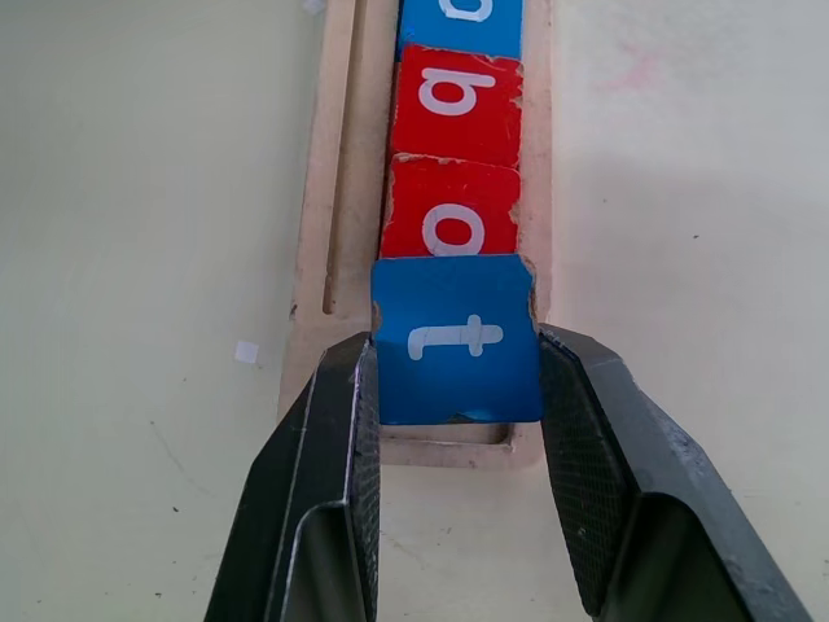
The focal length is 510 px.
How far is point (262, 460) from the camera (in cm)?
6.4
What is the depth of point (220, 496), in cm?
11.0
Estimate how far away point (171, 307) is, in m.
0.119
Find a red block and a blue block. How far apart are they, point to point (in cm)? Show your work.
Red block: pixel (459, 100), depth ≈ 12.2 cm
Blue block: pixel (456, 340), depth ≈ 9.2 cm
Difference in the image plane ≈ 5.6 cm
Depth difference = 12.2 − 9.2 = 3.0 cm
Total distance = √(difference in the image plane² + depth difference²) = √(5.6² + 3.0²) = 6.4 cm
